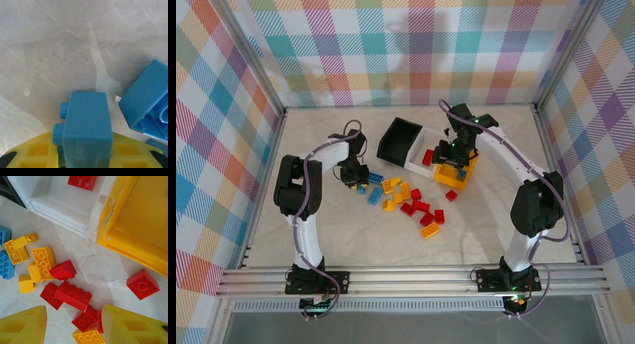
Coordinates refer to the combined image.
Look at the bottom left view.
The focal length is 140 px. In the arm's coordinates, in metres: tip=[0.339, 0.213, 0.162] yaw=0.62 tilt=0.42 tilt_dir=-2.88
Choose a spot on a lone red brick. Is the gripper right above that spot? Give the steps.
Lone red brick: at (142, 284)
Going straight down, the gripper lands at: (108, 255)
Error right in the picture ≈ 0.054 m
Error up in the picture ≈ -0.031 m
Picture right, in the arm's axes = (cos(yaw), sin(yaw)) = (cos(0.62), sin(0.62)) = (0.814, 0.581)
Picture up, in the arm's axes = (-sin(yaw), cos(yaw)) = (-0.581, 0.814)
Move = error right × picture right + error up × picture up = 0.054 × (0.814, 0.581) + (-0.031) × (-0.581, 0.814) = (0.062, 0.006) m
Goal = tip + move = (0.339, 0.213) + (0.062, 0.006) = (0.401, 0.219) m
Distance to move = √(0.062² + 0.006²) = 0.062 m
Lined up (within 0.02 m)? 0.062 ≥ 0.02, so no
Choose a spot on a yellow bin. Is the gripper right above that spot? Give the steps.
Yellow bin: at (143, 221)
Going straight down, the gripper lands at: (108, 255)
Error right in the picture ≈ 0.044 m
Error up in the picture ≈ 0.055 m
Picture right, in the arm's axes = (cos(yaw), sin(yaw)) = (cos(0.62), sin(0.62)) = (0.814, 0.581)
Picture up, in the arm's axes = (-sin(yaw), cos(yaw)) = (-0.581, 0.814)
Move = error right × picture right + error up × picture up = 0.044 × (0.814, 0.581) + 0.055 × (-0.581, 0.814) = (0.004, 0.070) m
Goal = tip + move = (0.339, 0.213) + (0.004, 0.070) = (0.343, 0.283) m
Distance to move = √(0.004² + 0.070²) = 0.070 m
Lined up (within 0.02 m)? 0.070 ≥ 0.02, so no
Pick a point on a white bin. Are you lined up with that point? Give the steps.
White bin: at (62, 197)
Going straight down, the gripper lands at: (108, 255)
Error right in the picture ≈ -0.076 m
Error up in the picture ≈ 0.091 m
Picture right, in the arm's axes = (cos(yaw), sin(yaw)) = (cos(0.62), sin(0.62)) = (0.814, 0.581)
Picture up, in the arm's axes = (-sin(yaw), cos(yaw)) = (-0.581, 0.814)
Move = error right × picture right + error up × picture up = -0.076 × (0.814, 0.581) + 0.091 × (-0.581, 0.814) = (-0.115, 0.030) m
Goal = tip + move = (0.339, 0.213) + (-0.115, 0.030) = (0.224, 0.243) m
Distance to move = √((-0.115)² + 0.030²) = 0.119 m
Lined up (within 0.02 m)? 0.119 ≥ 0.02, so no
